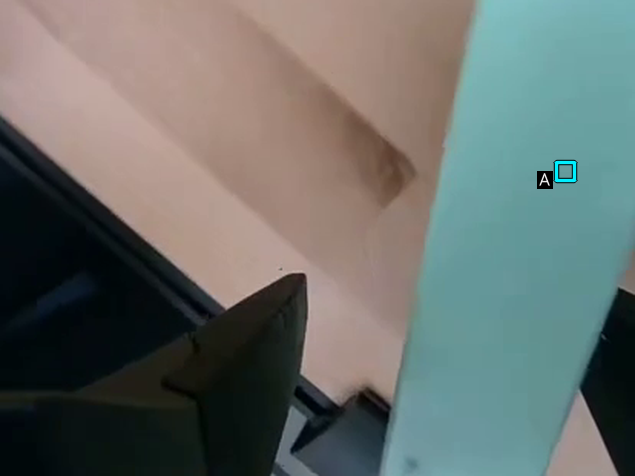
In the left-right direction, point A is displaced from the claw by 0.4in to the right.
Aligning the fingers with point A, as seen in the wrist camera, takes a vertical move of 1.6in up.
